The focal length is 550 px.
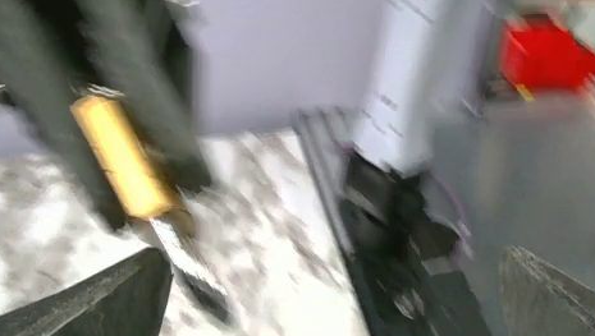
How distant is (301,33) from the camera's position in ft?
2.625

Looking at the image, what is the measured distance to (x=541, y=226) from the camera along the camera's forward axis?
2.262 feet

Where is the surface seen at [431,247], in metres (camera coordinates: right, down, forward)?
(0.163, 0.096, 0.654)

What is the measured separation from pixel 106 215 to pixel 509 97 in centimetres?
92.5

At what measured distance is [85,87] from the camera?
142 mm

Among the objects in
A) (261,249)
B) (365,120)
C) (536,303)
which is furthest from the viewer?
(261,249)

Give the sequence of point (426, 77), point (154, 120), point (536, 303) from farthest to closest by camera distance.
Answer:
point (426, 77)
point (154, 120)
point (536, 303)

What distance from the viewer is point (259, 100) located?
855mm

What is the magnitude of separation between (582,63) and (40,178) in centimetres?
88.4

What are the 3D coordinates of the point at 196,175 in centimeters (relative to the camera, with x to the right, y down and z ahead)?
(-2.3, 0.2, 13.4)

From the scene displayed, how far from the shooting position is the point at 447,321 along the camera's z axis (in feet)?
1.868

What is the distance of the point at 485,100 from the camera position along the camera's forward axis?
0.913 metres

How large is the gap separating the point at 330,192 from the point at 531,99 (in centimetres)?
44.9

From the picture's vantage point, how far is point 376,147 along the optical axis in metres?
0.538

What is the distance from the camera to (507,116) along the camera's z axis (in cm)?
89.7

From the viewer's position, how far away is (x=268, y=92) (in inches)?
33.43

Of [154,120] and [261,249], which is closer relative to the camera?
[154,120]

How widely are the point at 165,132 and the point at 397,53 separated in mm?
386

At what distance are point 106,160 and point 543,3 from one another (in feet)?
4.631

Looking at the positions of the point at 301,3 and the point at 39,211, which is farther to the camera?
the point at 301,3

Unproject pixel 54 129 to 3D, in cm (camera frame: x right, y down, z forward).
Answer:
(-5.5, -0.9, 13.4)

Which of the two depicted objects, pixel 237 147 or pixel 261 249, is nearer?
pixel 261 249

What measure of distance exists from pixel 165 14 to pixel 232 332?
1.444ft
